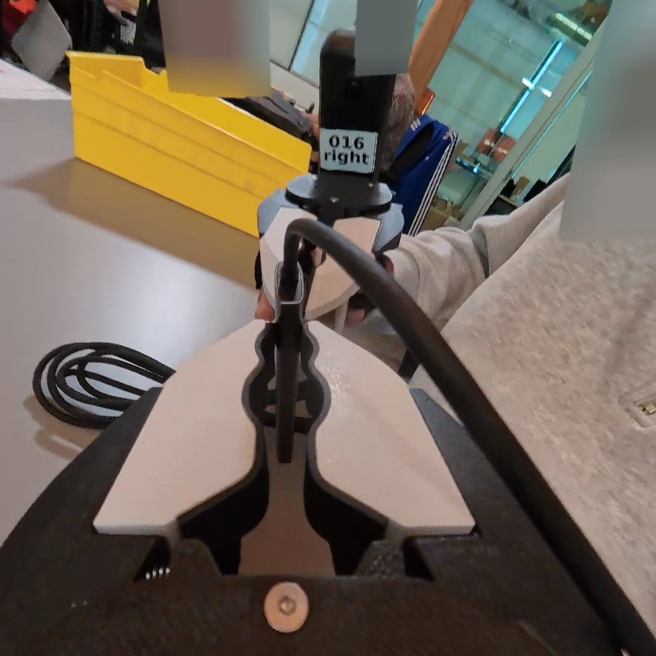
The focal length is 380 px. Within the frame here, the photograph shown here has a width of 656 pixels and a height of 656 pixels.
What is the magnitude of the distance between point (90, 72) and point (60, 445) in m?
0.45

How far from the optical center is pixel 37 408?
0.18m

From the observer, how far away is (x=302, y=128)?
1658 mm

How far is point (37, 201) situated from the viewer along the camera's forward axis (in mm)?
329

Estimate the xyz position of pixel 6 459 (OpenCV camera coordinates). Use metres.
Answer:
(-0.150, 0.061, 0.157)

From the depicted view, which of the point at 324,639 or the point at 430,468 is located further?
the point at 430,468

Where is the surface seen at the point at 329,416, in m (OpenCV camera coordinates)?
(0.000, 0.020, 0.085)

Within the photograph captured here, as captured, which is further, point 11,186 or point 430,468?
point 11,186

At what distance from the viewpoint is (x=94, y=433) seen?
188mm

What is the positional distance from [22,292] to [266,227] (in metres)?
0.17

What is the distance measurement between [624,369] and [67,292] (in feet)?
1.24

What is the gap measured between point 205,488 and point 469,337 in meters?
0.31

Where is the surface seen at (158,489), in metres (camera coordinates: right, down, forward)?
(-0.032, 0.030, 0.065)

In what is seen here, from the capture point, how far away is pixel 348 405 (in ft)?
0.29

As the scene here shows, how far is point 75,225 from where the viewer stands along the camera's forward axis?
12.99 inches

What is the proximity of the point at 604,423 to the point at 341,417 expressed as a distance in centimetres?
23.4

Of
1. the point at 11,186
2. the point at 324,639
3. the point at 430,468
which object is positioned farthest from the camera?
the point at 11,186

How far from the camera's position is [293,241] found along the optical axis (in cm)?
11.2

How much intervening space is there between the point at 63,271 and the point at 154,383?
5.05 inches

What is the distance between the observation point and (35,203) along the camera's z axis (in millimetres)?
326

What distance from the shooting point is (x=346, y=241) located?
0.260ft

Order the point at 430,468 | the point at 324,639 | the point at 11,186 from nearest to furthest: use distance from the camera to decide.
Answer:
1. the point at 324,639
2. the point at 430,468
3. the point at 11,186

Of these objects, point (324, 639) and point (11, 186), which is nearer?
point (324, 639)
